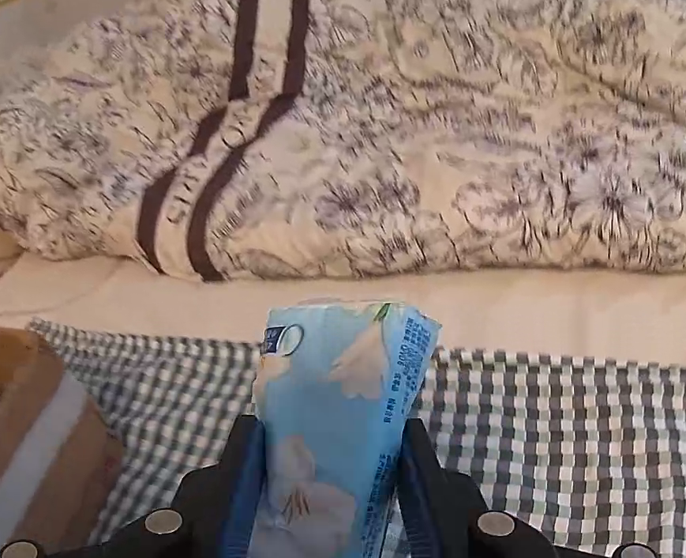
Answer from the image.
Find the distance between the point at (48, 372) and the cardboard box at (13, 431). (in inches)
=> Around 2.2 inches.
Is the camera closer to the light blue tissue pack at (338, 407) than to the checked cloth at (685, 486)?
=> Yep.
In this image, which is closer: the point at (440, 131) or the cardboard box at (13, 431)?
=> The cardboard box at (13, 431).
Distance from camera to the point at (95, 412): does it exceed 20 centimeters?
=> Yep.
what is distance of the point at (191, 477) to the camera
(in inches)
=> Around 3.6 inches.
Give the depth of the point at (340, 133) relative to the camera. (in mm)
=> Around 649 millimeters.
